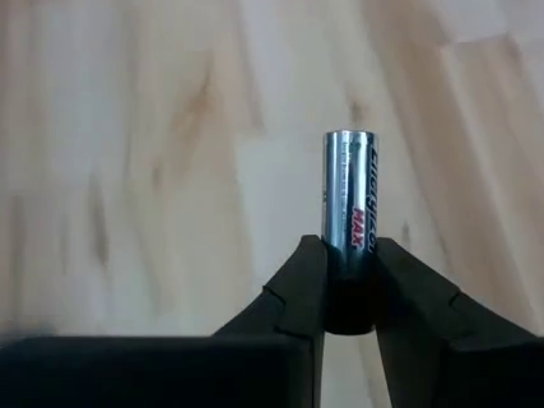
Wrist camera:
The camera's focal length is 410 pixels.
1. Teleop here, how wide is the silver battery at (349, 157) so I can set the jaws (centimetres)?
about 1.2cm
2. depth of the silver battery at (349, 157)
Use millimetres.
about 94mm
